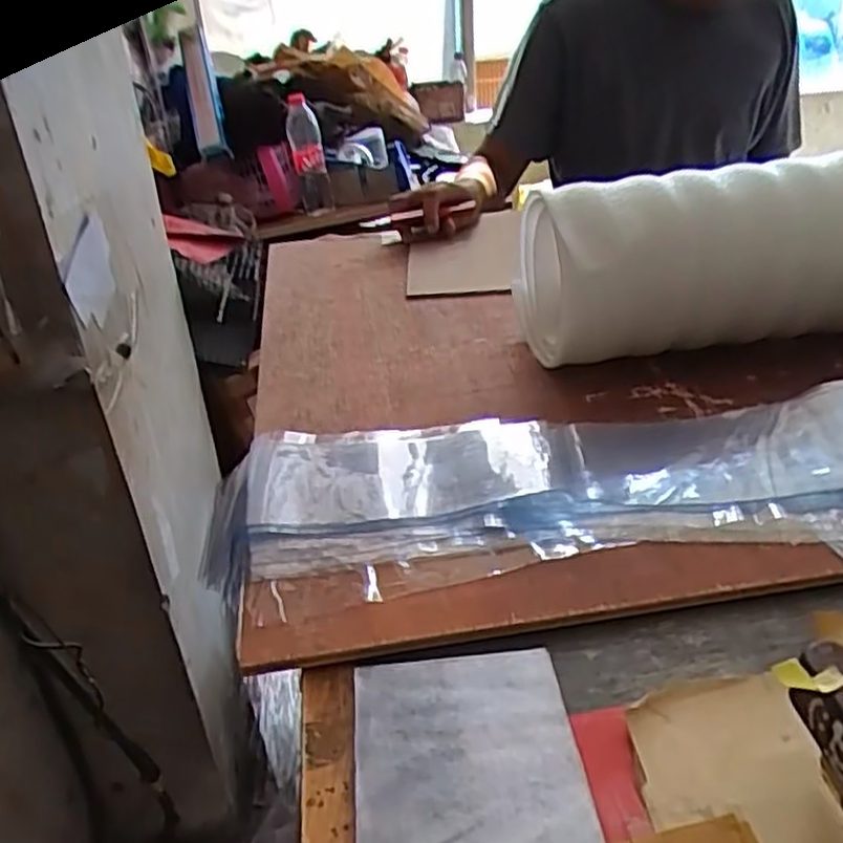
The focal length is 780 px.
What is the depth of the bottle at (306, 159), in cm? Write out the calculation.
Endpoints: (294, 93), (322, 209)
Real span ≈ 23.8 cm
Span in the image = √((322 - 294)² + (209 - 93)²) = 119 px
Depth = focal length · real span / span in the image = 780 · 23.8 / 119 = 156.0 cm
